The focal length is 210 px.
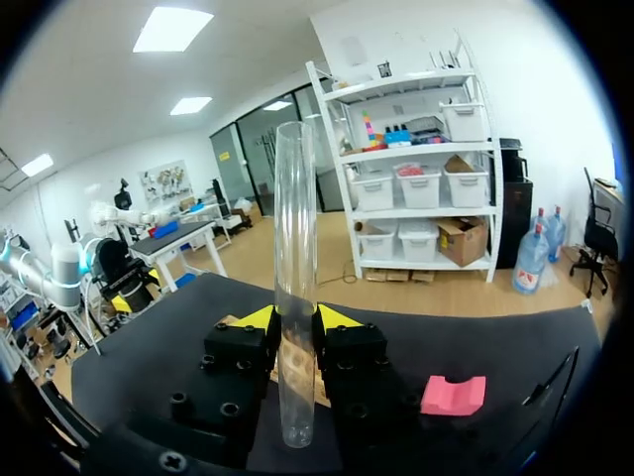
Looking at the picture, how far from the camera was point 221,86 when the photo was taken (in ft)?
9.140

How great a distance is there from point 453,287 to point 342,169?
1207mm

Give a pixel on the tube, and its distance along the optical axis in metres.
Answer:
[294, 219], 0.096 metres

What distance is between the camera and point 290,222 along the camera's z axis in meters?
0.096

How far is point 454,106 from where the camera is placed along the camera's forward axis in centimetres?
79.7

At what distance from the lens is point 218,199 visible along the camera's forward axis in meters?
3.784

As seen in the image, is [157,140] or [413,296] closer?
[413,296]

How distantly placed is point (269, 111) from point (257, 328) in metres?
4.067

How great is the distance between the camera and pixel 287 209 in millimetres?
97

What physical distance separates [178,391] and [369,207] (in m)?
1.438

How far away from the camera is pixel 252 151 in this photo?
396.0 cm

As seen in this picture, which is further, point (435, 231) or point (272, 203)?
point (272, 203)

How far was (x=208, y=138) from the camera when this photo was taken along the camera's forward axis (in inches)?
178.94

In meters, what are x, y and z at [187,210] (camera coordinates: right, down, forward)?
(-2.068, -0.365, 3.334)

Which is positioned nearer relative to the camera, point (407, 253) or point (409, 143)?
point (409, 143)

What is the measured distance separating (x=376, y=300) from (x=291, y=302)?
148.5cm

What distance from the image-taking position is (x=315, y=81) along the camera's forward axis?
120.2 centimetres

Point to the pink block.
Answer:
(455, 394)

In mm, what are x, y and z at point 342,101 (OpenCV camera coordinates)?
(316, -1058, 1459)
